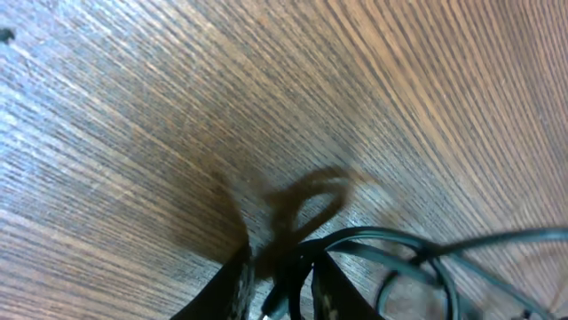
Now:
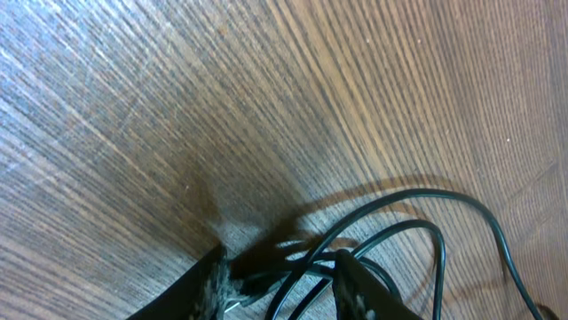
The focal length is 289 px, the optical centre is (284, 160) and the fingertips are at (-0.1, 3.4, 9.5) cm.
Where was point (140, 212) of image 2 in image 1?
[209, 211]
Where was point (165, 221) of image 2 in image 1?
[233, 217]
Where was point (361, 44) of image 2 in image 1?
[404, 5]
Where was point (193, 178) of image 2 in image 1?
[252, 172]
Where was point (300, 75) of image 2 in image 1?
[343, 50]
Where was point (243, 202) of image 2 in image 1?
[301, 186]
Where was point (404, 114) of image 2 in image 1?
[454, 71]
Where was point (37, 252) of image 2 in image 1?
[128, 259]
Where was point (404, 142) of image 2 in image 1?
[456, 101]
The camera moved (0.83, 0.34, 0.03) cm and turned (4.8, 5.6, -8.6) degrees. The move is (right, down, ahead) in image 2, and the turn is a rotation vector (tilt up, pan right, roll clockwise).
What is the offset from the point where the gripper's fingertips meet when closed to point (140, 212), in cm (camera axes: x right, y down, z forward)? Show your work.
Same point in image 1: (209, 211)
Lens distortion: small
Without the rotation = (209, 211) rotated by (-4.8, -5.6, 8.6) degrees = (167, 224)
Shift in x = 167 - 140 = 27 px
Pixels from centre = 167 - 284 = -117 px
Depth = (focal length * move right - pixels from centre * move ahead) / shift = (289 * 0.83 - (-117) * 0.03) / 27 = (239.87 - (-3.51)) / 27 = 243.38 / 27 = 9.0 cm
Right of the camera = (x - centre x) * depth / focal length = (140 - 284) * 9.0 / 289 = -4.5 cm
Down from the camera = (y - centre y) * depth / focal length = (212 - 160) * 9.0 / 289 = 1.6 cm
From the fingertips = (right, down, depth) - fingertips = (-4.5, 1.6, 9.0) - (-0.1, 3.4, 9.5) = (-4.4, -1.8, -0.5) cm
Between the fingers? maybe
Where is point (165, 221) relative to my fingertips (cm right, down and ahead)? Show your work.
Same point in image 1: (233, 217)
Lens distortion: small
Without the rotation = (233, 217) rotated by (-4.8, -5.6, 8.6) degrees = (192, 233)
Shift in x = 192 - 165 = 27 px
Pixels from centre = 192 - 284 = -92 px
Depth = (focal length * move right - pixels from centre * move ahead) / shift = (289 * 0.83 - (-92) * 0.03) / 27 = (239.87 - (-2.76)) / 27 = 242.63 / 27 = 9.0 cm
Right of the camera = (x - centre x) * depth / focal length = (165 - 284) * 9.0 / 289 = -3.7 cm
Down from the camera = (y - centre y) * depth / focal length = (221 - 160) * 9.0 / 289 = 1.9 cm
From the fingertips = (right, down, depth) - fingertips = (-3.7, 1.9, 9.0) - (-0.1, 3.4, 9.5) = (-3.6, -1.5, -0.5) cm
Between the fingers? maybe
